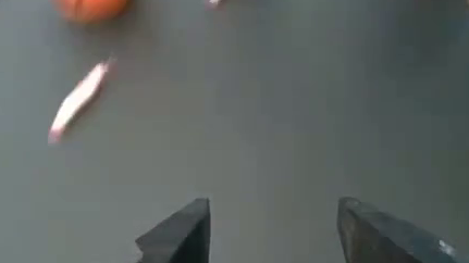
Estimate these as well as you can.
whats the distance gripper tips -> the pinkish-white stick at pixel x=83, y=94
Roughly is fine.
About 34 centimeters
